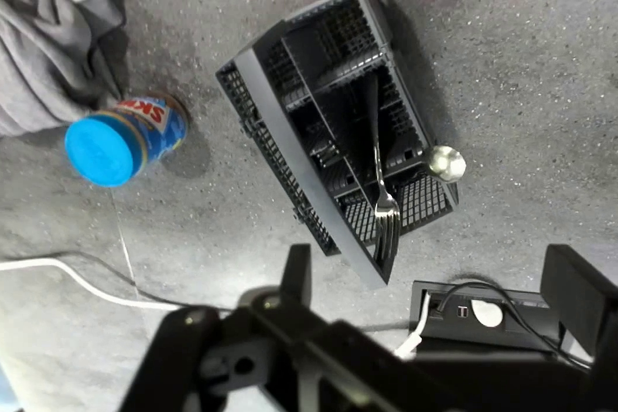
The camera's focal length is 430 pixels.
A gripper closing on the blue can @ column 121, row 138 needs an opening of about 0.067 metres.
